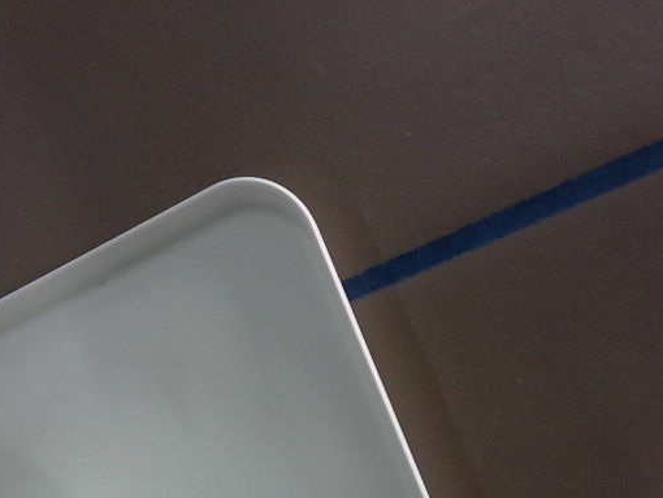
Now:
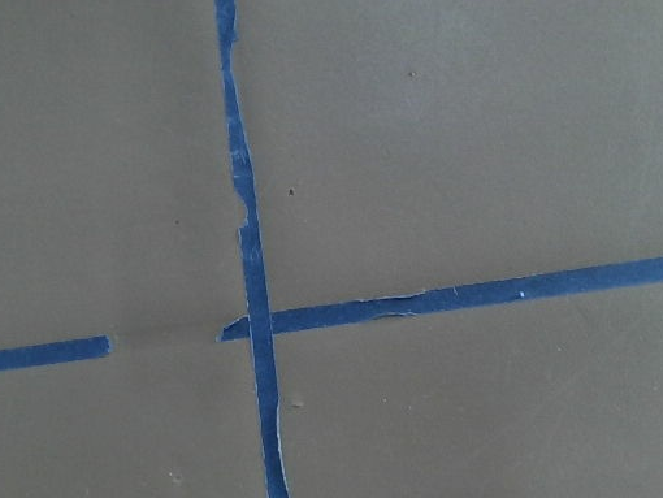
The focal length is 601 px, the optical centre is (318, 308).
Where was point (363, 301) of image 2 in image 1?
out of view
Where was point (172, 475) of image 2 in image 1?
out of view
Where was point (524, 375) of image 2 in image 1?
out of view
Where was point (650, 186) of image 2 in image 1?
out of view
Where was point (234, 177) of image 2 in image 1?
out of view
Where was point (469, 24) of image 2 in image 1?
out of view
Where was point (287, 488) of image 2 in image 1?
out of view
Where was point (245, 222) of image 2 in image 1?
out of view
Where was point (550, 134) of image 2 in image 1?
out of view
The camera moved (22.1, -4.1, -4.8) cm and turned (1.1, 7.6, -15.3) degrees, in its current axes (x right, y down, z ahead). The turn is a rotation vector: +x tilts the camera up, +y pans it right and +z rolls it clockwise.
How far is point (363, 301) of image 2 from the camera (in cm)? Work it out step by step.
In image 1: out of view, so can't triangulate
Depth by eye ≈ 26.4 cm
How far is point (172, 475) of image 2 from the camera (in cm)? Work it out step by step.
In image 1: out of view, so can't triangulate
Depth by eye ≈ 27.2 cm
